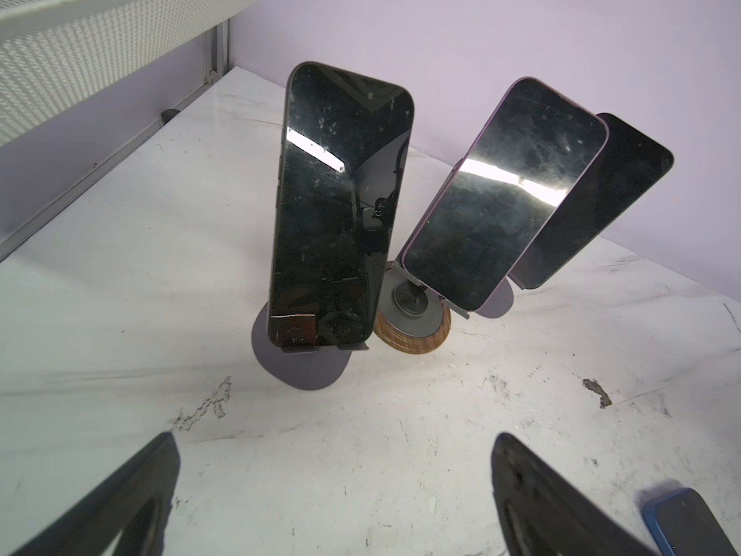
Prompt: pointing at the glossy black phone at <347, 112>: required horizontal and vertical move
Options: 0.007 m right; 0.084 m down | 0.007 m right; 0.084 m up
Response: 0.007 m right; 0.084 m up

Prompt: The dark phone at <687, 531>: lateral and vertical shift needed to align the TCP?
Options: 0.286 m left; 0.202 m up | 0.286 m right; 0.202 m down | 0.286 m left; 0.202 m down | 0.286 m right; 0.202 m up
Response: 0.286 m right; 0.202 m down

Prompt: Determine the left-right offset of the grey stand at <304, 369> from the fingertips.
Options: 0.024 m right | 0.024 m left
Response: 0.024 m left

Prompt: What forward distance along the gripper's axis separates the fingertips from the grey stand at <304, 369>?
Options: 0.269 m | 0.128 m | 0.061 m
Response: 0.128 m

Prompt: Compute the distance along the gripper's forward axis from the finger tips to the dark phone at <687, 531>.
Options: 0.011 m | 0.021 m | 0.040 m | 0.075 m
Response: 0.075 m

